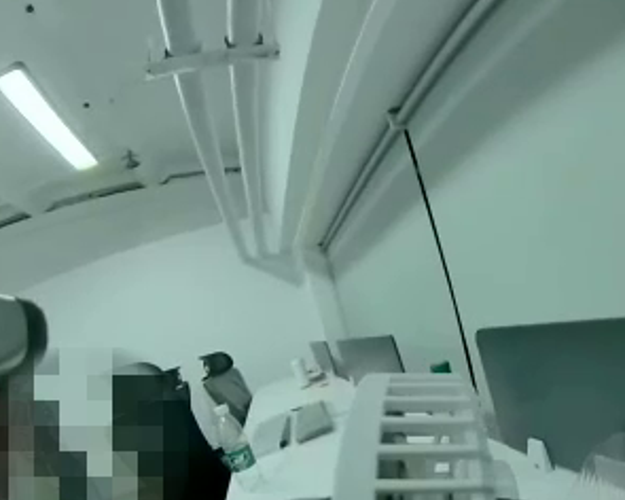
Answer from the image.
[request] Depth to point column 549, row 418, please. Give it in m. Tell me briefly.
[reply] About 0.33 m from the camera.
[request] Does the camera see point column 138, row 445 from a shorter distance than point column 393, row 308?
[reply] Yes.
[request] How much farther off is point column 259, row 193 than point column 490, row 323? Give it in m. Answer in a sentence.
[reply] That's about 1.44 m.
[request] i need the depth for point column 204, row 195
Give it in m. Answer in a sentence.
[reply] It's roughly 4.00 m from the lens.
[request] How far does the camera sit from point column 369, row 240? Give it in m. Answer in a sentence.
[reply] The depth is 1.81 m.
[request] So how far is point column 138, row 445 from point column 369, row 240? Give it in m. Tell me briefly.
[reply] About 1.45 m apart.
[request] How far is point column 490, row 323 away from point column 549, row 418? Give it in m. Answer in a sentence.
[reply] I get 0.56 m.
